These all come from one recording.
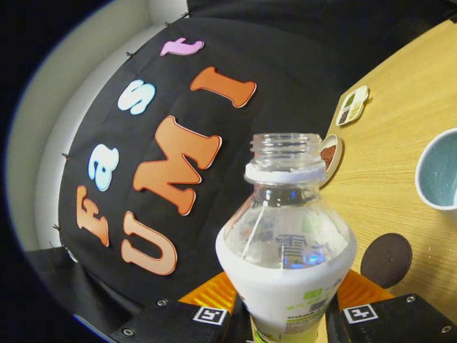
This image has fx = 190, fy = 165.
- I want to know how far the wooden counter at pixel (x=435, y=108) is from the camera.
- 18.5 centimeters
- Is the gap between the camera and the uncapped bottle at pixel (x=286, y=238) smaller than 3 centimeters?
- no
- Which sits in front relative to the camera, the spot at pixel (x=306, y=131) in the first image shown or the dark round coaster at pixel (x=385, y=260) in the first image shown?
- the dark round coaster at pixel (x=385, y=260) in the first image shown
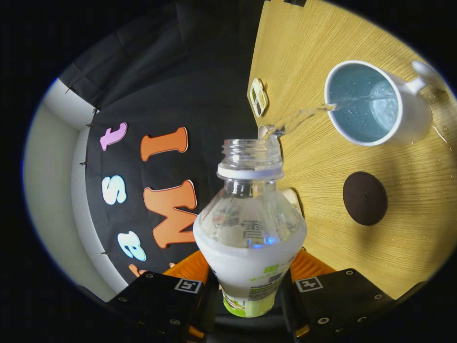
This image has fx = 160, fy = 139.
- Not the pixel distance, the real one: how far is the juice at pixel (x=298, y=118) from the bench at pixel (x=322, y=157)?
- 14.9 centimeters
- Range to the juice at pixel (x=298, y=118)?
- 39.0 centimeters
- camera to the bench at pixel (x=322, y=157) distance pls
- 33.6 centimeters
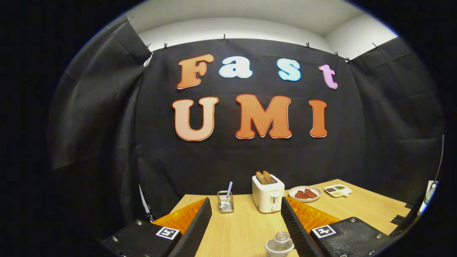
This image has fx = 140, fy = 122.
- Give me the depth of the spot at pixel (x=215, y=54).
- 89.1 centimeters
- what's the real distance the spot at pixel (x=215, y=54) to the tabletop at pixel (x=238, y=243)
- 122.7 centimeters
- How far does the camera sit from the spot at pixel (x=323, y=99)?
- 82.6 centimeters
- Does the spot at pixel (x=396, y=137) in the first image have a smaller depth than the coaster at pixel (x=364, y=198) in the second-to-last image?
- no
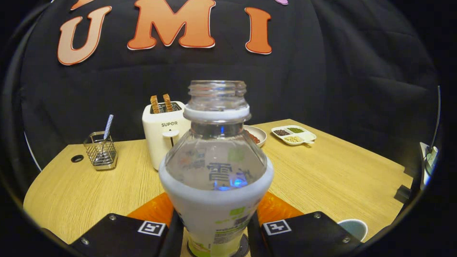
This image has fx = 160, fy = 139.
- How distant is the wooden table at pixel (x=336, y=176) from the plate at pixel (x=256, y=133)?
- 33.7 centimeters
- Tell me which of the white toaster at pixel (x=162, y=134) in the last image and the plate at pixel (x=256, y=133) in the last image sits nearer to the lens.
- the white toaster
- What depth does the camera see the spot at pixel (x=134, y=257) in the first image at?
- 70.0 centimeters
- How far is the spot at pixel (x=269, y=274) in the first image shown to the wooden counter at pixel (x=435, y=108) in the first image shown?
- 42.5 centimeters
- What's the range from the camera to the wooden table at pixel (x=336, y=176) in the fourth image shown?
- 31.6 centimeters
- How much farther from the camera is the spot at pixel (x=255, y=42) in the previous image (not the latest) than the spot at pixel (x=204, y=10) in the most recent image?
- 45.1 centimeters
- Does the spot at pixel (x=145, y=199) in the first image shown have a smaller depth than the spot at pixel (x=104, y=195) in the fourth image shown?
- no
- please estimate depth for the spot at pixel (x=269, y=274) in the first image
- 6.2 centimeters
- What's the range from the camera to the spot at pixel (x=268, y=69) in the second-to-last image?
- 85.4 centimeters
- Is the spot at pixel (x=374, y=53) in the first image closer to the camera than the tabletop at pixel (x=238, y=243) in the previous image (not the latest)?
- no
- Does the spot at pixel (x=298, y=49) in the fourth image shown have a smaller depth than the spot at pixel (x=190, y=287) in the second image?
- no
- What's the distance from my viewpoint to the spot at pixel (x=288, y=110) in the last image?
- 85.3 centimeters
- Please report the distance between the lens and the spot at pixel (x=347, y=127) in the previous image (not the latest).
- 80.5 centimeters
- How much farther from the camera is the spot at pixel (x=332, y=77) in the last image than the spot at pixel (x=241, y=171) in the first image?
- 19.6 centimeters
